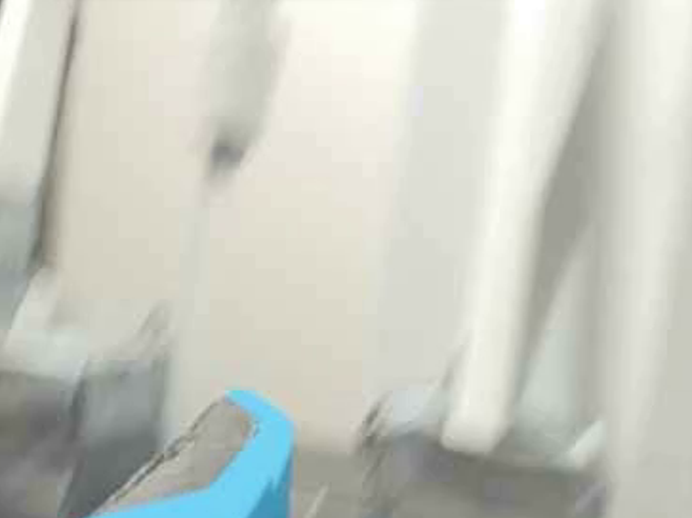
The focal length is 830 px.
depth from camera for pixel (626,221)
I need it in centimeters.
38.5 cm
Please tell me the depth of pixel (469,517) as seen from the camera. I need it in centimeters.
33.7 cm
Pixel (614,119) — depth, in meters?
0.400 m
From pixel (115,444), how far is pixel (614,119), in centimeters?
29.4 cm
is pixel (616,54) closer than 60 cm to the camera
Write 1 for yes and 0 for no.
1
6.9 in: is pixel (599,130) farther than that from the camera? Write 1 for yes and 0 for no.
1
